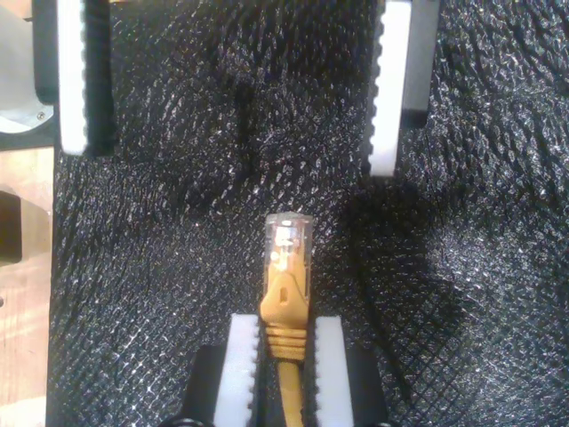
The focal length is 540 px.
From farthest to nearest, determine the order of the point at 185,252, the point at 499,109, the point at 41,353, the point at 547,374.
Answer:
the point at 41,353
the point at 185,252
the point at 499,109
the point at 547,374

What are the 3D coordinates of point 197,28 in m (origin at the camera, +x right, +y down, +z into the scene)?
(-0.076, -0.151, 0.447)

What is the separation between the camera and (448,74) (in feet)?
1.31

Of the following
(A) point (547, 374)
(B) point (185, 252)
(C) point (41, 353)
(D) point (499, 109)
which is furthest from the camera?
(C) point (41, 353)

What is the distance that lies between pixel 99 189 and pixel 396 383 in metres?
0.28

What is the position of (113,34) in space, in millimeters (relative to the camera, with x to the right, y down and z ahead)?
(-151, -151, 464)

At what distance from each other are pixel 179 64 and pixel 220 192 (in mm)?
114

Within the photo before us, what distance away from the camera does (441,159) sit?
393mm

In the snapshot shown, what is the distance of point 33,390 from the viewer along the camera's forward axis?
533 mm

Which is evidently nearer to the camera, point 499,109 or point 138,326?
point 499,109

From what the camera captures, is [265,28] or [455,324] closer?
[455,324]

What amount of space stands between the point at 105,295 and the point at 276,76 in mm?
222

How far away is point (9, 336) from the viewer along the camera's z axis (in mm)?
550

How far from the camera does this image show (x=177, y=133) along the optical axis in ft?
1.44

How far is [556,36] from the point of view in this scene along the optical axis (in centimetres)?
38.6

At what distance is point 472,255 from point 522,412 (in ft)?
0.35

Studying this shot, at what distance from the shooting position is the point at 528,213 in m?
0.38

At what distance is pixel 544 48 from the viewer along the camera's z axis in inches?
15.26

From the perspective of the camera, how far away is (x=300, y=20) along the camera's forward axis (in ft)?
1.40

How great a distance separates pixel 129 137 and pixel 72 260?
111mm

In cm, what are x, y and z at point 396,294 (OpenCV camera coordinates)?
(7.4, 5.9, 38.5)

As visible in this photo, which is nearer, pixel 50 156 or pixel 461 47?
pixel 461 47
